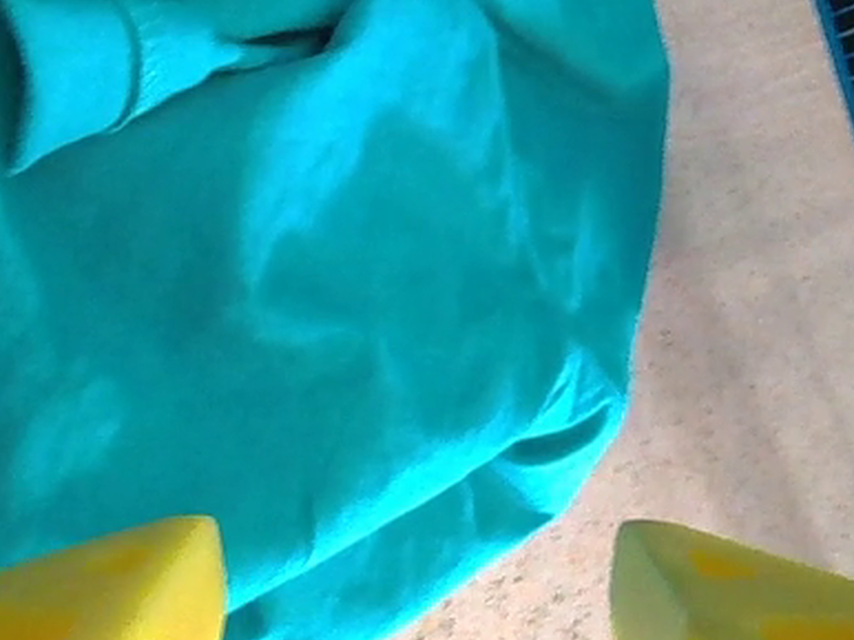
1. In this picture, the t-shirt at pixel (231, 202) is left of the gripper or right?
left
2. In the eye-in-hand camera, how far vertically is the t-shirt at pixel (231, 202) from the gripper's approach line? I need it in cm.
0.6 cm up
